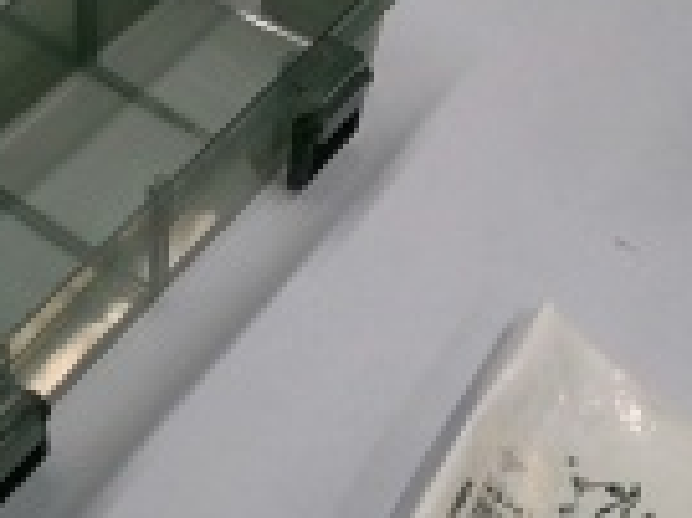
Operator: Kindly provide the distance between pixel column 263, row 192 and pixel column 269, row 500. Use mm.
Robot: That's roughly 83 mm.
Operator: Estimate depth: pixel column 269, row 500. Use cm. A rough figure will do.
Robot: It's about 23 cm away.
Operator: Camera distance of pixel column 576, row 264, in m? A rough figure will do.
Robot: I'd estimate 0.28 m.
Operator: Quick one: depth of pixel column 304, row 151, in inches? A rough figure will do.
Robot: 11 in.
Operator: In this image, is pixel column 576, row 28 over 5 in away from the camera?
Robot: yes
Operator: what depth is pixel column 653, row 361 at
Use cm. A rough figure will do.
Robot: Pixel column 653, row 361 sits about 27 cm away.
